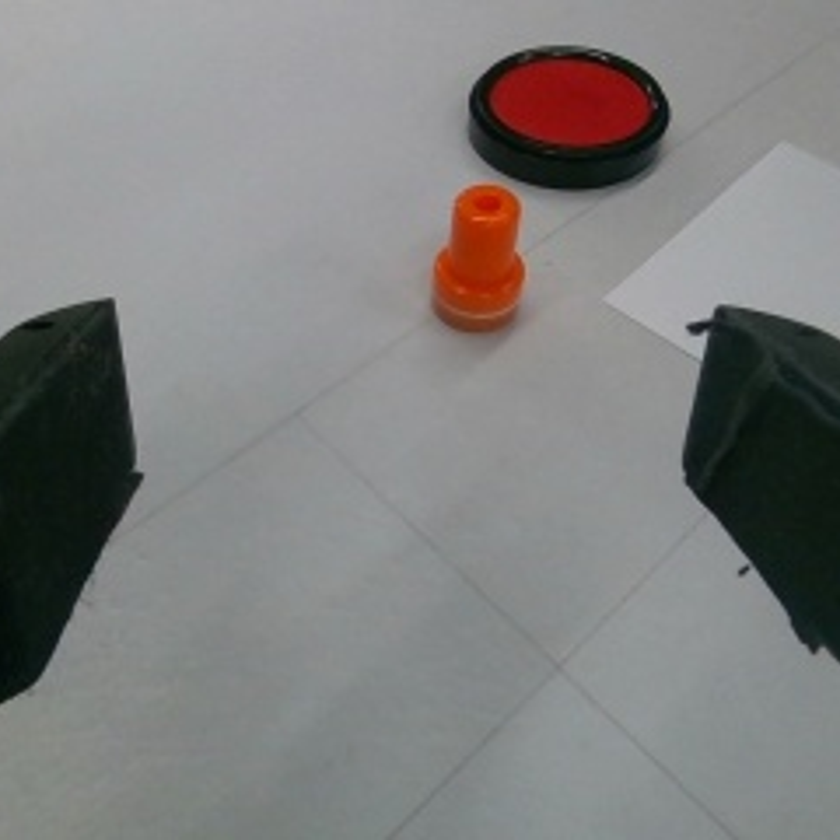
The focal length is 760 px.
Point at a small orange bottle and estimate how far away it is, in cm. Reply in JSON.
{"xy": [481, 267], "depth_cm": 20.6}
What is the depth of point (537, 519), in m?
0.184
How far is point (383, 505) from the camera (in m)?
0.188
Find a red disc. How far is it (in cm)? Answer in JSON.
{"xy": [565, 99], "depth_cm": 26.5}
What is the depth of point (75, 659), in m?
0.167
